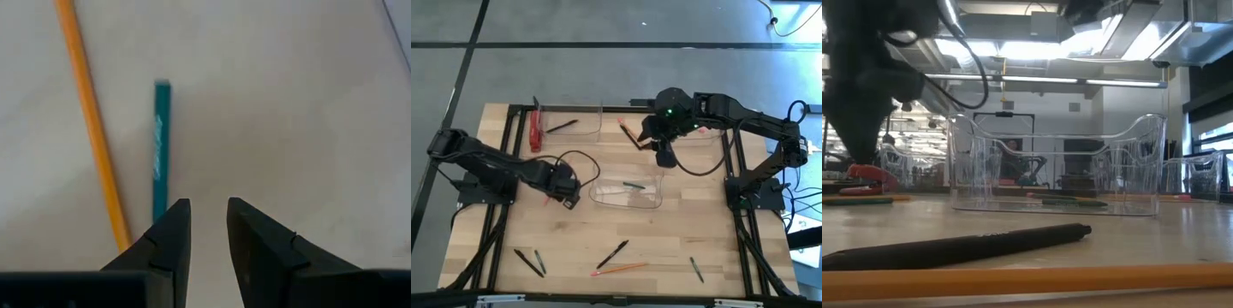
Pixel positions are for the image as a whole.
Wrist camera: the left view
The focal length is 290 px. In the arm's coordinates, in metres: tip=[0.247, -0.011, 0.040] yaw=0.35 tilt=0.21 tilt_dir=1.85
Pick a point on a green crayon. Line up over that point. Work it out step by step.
Green crayon: pixel (161, 152)
Where the gripper would land: (197, 185)
Gap right in the image ≈ -0.020 m
Gap up in the image ≈ 0.018 m
Image right, in the arm's axes = (cos(yaw), sin(yaw)) = (cos(0.35), sin(0.35)) = (0.939, 0.343)
Image up, in the arm's axes = (-sin(yaw), cos(yaw)) = (-0.343, 0.939)
Move = gap right × image right + gap up × image up = -0.020 × (0.939, 0.343) + 0.018 × (-0.343, 0.939) = (-0.025, 0.010) m
New position = tip + move = (0.247, -0.011) + (-0.025, 0.010) = (0.222, -0.001) m
Distance to move = √((-0.025)² + 0.010²) = 0.027 m
Lined up before the move (within 0.02 m)? 0.027 ≥ 0.02, so no
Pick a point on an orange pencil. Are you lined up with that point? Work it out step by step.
Orange pencil: pixel (93, 126)
Where the gripper would land: (197, 185)
Gap right in the image ≈ -0.056 m
Gap up in the image ≈ 0.032 m
Image right, in the arm's axes = (cos(yaw), sin(yaw)) = (cos(0.35), sin(0.35)) = (0.939, 0.343)
Image up, in the arm's axes = (-sin(yaw), cos(yaw)) = (-0.343, 0.939)
Move = gap right × image right + gap up × image up = -0.056 × (0.939, 0.343) + 0.032 × (-0.343, 0.939) = (-0.064, 0.011) m
New position = tip + move = (0.247, -0.011) + (-0.064, 0.011) = (0.183, 0.000) m
Distance to move = √((-0.064)² + 0.011²) = 0.065 m
Lined up (within 0.02 m)? 0.065 ≥ 0.02, so no
